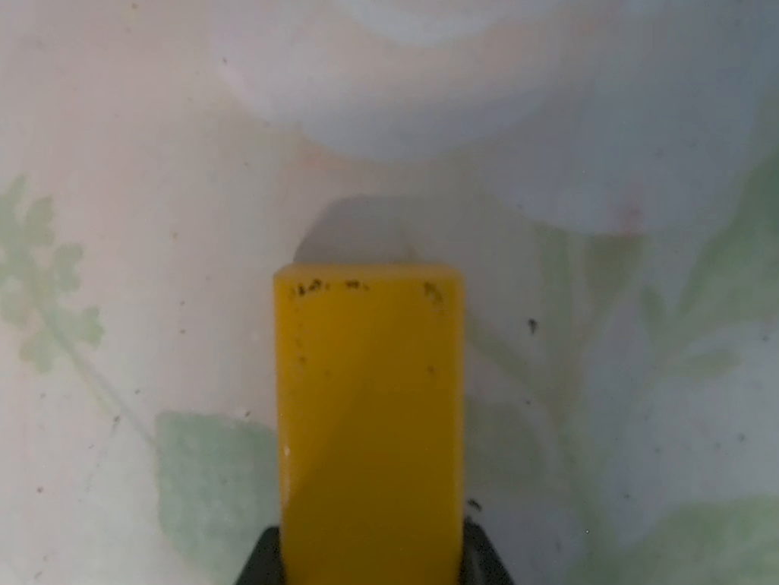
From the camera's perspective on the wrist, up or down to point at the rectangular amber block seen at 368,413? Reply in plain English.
Camera frame says up.
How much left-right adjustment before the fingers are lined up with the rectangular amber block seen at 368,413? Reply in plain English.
Close to 2 mm to the left.
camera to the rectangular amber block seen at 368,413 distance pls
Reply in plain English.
It's about 76 mm away.
